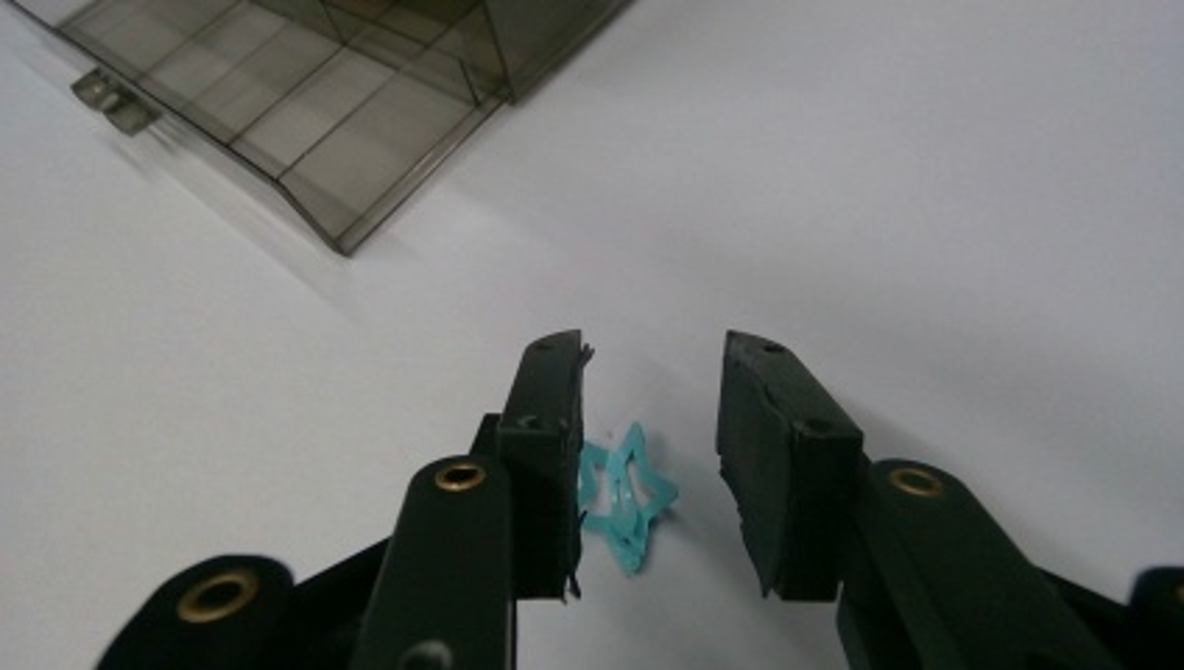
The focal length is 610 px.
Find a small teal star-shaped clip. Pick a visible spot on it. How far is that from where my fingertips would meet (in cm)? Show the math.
Where the fingertips would meet: pixel (639, 370), depth ≈ 11.2 cm
Small teal star-shaped clip: pixel (624, 495), depth ≈ 12.8 cm
Forward = object depth − fingertip depth = 12.8 − 11.2 = 1.6 cm
Right of the fingertips ≈ -0.2 cm
Down from the fingertips ≈ 2.7 cm
Straight-line distance = √(forward² + right² + down²) = √(1.6² + (-0.2)² + 2.7²) = 3.1 cm
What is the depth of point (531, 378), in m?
0.085
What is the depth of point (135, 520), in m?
0.145
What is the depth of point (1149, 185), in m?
0.146
